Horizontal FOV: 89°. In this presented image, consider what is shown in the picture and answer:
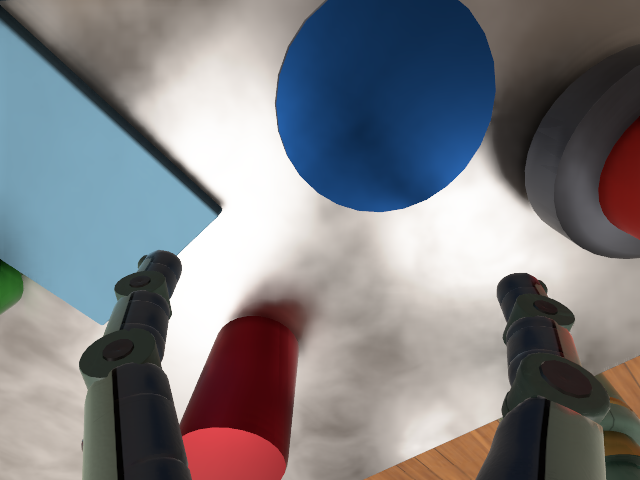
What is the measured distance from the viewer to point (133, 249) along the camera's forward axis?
7.97 inches

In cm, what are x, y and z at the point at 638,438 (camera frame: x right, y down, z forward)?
(42.7, 26.6, 43.3)

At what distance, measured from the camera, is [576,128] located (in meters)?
0.139

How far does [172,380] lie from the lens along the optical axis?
27.3 centimetres

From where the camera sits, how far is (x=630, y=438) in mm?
426

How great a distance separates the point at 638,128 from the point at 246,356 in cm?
22.4

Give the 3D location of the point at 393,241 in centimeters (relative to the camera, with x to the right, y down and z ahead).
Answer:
(4.8, 0.1, 21.0)

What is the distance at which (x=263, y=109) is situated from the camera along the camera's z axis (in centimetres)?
17.5

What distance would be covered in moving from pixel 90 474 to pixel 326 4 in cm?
10.5

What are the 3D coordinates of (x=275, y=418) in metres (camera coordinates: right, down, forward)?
(-0.025, 0.100, 0.181)

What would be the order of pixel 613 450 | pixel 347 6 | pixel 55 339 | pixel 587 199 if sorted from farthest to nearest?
1. pixel 613 450
2. pixel 55 339
3. pixel 587 199
4. pixel 347 6

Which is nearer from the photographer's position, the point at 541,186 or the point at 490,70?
the point at 490,70

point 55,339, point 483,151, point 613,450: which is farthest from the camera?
point 613,450

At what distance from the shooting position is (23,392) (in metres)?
0.283

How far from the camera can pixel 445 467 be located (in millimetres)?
1919

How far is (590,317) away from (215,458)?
10.57 inches

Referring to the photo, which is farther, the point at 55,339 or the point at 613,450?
the point at 613,450

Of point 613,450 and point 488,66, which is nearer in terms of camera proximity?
point 488,66

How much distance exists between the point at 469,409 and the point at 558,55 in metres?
0.270

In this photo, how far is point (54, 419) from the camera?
0.299 meters

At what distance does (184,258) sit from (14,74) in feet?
0.413

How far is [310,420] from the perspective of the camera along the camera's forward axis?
0.293m

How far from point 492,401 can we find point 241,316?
0.740ft
